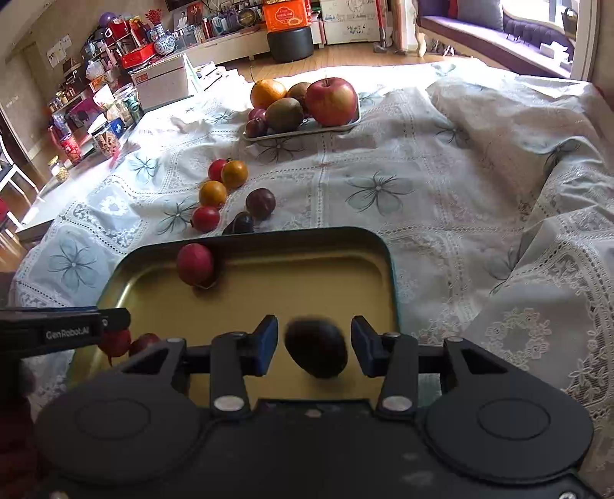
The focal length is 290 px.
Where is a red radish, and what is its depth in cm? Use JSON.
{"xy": [195, 260], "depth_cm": 26.7}
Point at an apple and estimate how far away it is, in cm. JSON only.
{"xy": [331, 99], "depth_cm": 34.8}
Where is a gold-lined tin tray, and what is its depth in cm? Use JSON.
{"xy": [333, 274], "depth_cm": 26.2}
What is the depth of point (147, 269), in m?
0.31
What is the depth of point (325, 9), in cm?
198.3
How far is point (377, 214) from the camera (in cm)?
29.6
